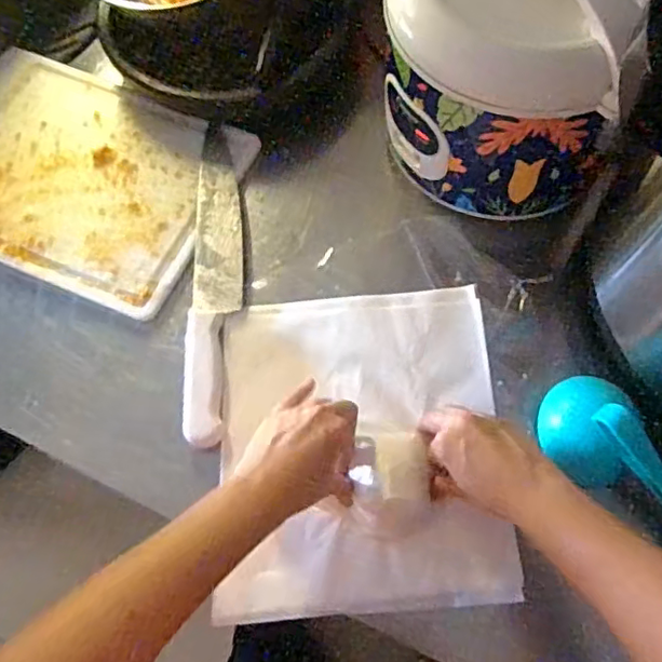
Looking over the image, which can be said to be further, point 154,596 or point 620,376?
point 620,376

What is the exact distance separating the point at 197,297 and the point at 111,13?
342 mm

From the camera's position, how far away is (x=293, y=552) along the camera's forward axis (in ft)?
1.833

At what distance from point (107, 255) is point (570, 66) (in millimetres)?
477

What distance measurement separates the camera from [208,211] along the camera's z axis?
68.1 cm

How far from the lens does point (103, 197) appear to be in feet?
2.281

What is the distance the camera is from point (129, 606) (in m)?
0.381

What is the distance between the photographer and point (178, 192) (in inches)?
27.19

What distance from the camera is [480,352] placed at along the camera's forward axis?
23.67 inches

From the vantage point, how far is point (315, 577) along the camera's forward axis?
0.546m

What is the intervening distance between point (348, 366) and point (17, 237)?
1.200 ft

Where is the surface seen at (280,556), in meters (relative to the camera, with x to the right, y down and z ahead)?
(-0.040, 0.186, 0.558)

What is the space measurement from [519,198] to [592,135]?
0.329 feet

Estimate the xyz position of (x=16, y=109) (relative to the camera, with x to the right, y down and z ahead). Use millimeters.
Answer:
(-352, -252, 738)

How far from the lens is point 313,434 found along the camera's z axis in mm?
490

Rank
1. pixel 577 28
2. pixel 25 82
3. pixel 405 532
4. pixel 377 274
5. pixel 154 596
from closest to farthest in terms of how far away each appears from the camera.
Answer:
pixel 154 596
pixel 577 28
pixel 405 532
pixel 377 274
pixel 25 82

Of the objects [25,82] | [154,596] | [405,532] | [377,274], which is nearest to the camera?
[154,596]

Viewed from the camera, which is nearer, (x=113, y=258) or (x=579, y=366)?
(x=579, y=366)

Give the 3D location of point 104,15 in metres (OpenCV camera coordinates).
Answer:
(-0.250, -0.352, 0.708)

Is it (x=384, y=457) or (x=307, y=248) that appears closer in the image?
(x=384, y=457)

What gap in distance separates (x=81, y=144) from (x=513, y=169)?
47.3 cm

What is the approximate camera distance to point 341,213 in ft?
2.254

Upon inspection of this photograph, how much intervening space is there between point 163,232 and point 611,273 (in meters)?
0.448
